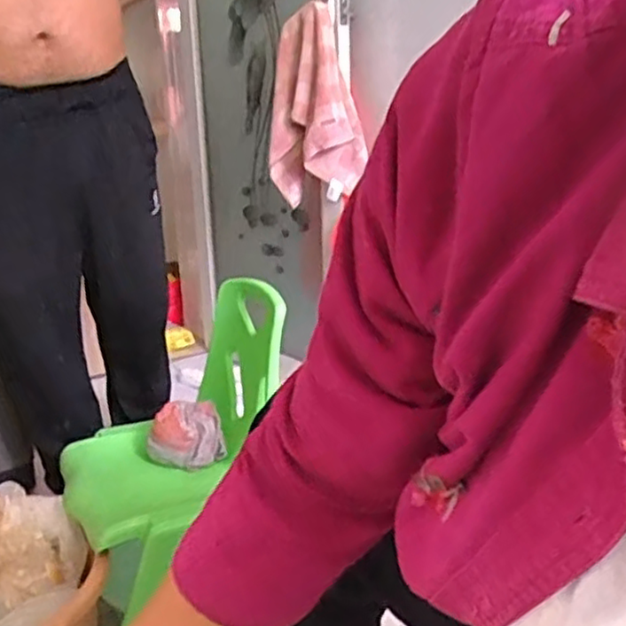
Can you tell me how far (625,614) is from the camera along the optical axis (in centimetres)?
22.6

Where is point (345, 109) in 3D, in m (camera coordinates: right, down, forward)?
(0.072, -0.451, 1.550)

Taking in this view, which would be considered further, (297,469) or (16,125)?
(16,125)

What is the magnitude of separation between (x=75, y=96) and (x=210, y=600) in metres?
0.909

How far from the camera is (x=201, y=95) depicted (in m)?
2.011

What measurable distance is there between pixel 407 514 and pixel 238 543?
129 millimetres

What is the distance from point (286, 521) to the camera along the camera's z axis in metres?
0.416

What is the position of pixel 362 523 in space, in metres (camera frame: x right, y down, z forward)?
(0.029, 0.125, 0.409)

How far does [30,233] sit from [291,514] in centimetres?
97.5

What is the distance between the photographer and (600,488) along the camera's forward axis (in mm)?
226

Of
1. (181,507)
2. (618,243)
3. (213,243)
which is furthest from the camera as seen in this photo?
(213,243)

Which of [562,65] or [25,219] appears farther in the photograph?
[25,219]

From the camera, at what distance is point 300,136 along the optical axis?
5.309 ft

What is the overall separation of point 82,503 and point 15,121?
1.918ft

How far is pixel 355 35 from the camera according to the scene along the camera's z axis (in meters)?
1.580

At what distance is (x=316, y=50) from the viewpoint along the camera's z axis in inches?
59.74

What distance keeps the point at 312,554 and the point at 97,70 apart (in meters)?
0.959

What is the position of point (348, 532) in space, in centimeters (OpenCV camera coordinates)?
(2.1, 13.2, 41.5)

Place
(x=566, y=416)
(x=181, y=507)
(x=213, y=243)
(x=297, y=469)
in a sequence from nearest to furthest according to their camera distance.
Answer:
1. (x=566, y=416)
2. (x=297, y=469)
3. (x=181, y=507)
4. (x=213, y=243)

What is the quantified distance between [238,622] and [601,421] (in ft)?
1.058

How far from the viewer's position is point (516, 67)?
0.210 metres

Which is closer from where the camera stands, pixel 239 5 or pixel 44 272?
pixel 44 272

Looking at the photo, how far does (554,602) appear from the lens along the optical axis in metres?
0.252
